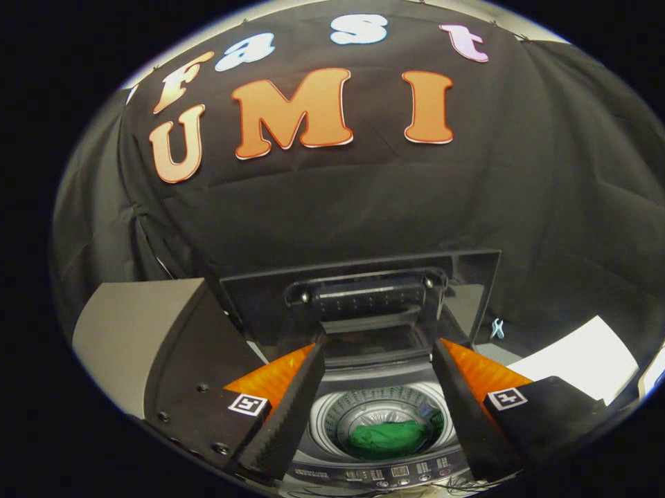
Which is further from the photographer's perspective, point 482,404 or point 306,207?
point 306,207

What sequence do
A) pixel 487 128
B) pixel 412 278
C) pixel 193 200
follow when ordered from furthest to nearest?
pixel 193 200 → pixel 487 128 → pixel 412 278

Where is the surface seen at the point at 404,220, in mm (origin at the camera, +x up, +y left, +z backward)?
(113, -239, -726)

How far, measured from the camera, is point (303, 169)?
0.673 metres

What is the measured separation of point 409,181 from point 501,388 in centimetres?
69.7

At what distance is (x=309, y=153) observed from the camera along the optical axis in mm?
644

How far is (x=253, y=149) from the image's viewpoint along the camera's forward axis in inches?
25.39

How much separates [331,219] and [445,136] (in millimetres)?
491

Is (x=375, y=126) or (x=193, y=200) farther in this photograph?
(x=193, y=200)

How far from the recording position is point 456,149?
0.577m

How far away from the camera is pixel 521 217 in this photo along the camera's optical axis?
62.4cm

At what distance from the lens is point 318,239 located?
79.9 centimetres

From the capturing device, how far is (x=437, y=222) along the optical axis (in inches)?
28.06

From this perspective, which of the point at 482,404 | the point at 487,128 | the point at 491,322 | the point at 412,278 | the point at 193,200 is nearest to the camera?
the point at 482,404

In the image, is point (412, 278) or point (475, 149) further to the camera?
point (475, 149)

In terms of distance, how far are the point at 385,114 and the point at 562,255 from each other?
91.3cm

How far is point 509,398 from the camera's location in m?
0.047

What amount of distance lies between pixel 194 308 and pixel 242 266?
66.4 centimetres

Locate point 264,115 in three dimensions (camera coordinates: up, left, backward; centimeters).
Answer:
(48.3, 24.1, -58.2)

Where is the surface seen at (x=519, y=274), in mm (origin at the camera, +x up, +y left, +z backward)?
(-122, -783, -719)

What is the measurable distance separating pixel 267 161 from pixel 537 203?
987mm

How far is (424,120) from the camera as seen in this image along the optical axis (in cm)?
54.6

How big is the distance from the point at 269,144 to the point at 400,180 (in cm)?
43.9
